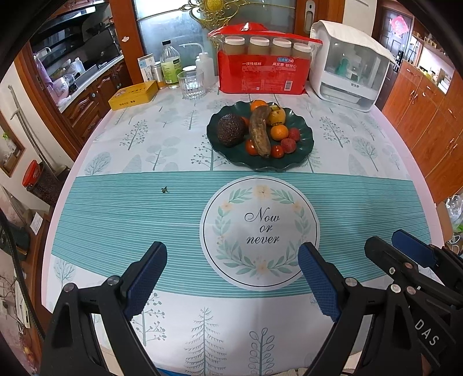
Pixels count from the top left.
1. In the real world, how wide is the dark avocado? A rough figure will do.
Around 0.06 meters.
2. Please report the distance between the lens and the yellow tin. A rough figure will do.
Around 0.49 meters.
3. Distance, the white plastic appliance seen at [347, 64] to the dark green scalloped plate seen at [304, 150]? A rough figure will do.
Around 0.43 meters.
4. Seen from the camera, which is farther off, the white plastic appliance or the browned banana?
The white plastic appliance.
